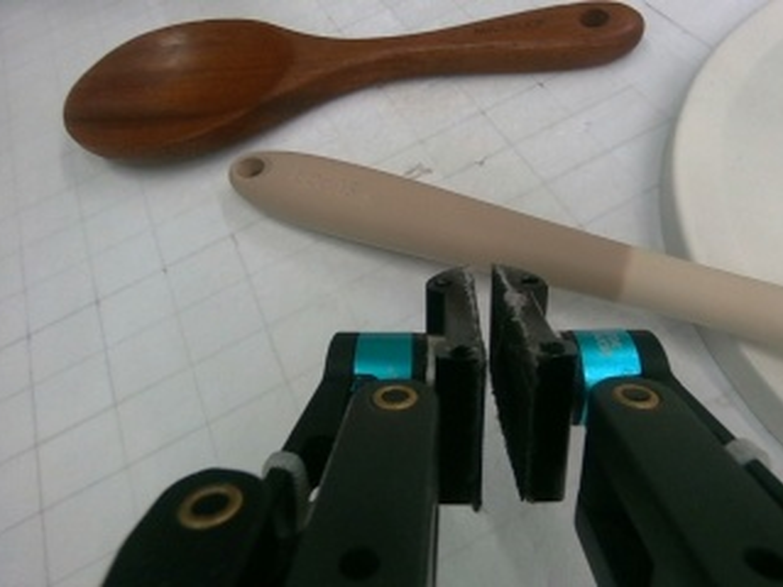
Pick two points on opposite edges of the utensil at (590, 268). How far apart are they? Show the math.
Physical size ≈ 1.2 cm
Endpoints: (584, 292), (599, 238)
Size in the image = √((599 - 584)² + (292 - 238)²) = 56 px
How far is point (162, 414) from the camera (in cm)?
14.8
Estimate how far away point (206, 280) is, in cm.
16.9
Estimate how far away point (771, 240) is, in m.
0.133
